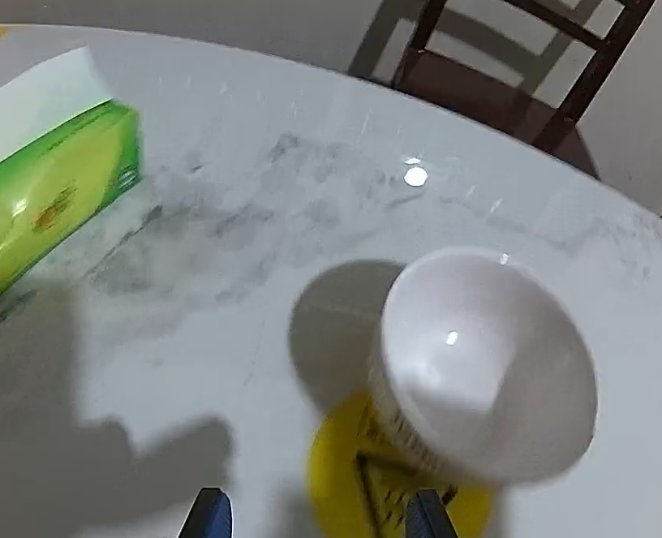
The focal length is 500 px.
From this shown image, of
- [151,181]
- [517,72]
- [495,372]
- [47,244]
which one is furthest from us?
[517,72]

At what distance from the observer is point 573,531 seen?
0.225 metres

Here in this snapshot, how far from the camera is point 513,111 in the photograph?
80.0 cm

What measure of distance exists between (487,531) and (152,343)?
19.2 cm

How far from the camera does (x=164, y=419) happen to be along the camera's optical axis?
0.209 meters

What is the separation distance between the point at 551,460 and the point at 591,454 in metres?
0.095

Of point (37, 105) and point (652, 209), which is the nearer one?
point (37, 105)

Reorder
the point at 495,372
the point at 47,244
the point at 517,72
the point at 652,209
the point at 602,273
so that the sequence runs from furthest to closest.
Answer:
the point at 652,209 > the point at 517,72 > the point at 602,273 > the point at 495,372 > the point at 47,244

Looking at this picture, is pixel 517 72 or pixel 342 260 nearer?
pixel 342 260

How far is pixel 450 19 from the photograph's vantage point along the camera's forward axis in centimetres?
86.0

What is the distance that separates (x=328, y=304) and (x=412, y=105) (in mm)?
229

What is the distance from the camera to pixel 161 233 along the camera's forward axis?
0.883 feet

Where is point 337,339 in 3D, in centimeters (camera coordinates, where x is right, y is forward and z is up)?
(0.3, 25.7, -3.7)

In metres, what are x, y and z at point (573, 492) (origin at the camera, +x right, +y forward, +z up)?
(0.141, 0.240, -0.121)

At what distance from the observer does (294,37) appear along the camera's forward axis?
0.921 m

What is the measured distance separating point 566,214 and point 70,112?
367 mm

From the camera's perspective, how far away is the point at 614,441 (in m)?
0.268

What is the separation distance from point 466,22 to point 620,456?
0.848 m

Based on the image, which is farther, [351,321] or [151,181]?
[151,181]

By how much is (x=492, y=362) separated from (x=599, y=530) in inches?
4.75

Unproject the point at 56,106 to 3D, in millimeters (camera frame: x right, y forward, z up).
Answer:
(-134, 216, 88)

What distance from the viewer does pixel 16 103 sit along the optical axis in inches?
7.98

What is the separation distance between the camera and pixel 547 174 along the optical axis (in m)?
0.414
